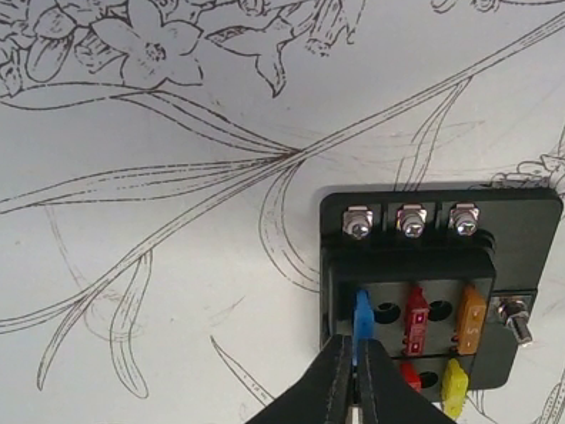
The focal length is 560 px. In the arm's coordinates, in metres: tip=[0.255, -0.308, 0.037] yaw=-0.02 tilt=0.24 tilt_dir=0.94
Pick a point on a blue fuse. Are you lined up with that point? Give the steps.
Blue fuse: pixel (364, 317)
Where the gripper would land: (333, 321)
Gap right in the picture ≈ 0.008 m
Gap up in the picture ≈ 0.007 m
Picture right, in the arm's axes = (cos(yaw), sin(yaw)) = (cos(-0.02), sin(-0.02)) = (1.000, -0.020)
Picture up, in the arm's axes = (-sin(yaw), cos(yaw)) = (0.020, 1.000)
Move = gap right · picture right + gap up · picture up = 0.008 · (1.000, -0.020) + 0.007 · (0.020, 1.000) = (0.008, 0.007) m
Goal = tip + move = (0.255, -0.308) + (0.008, 0.007) = (0.263, -0.301) m
Length of the move = √(0.008² + 0.007²) = 0.011 m
Lined up (within 0.02 m)? 0.011 < 0.02, so yes
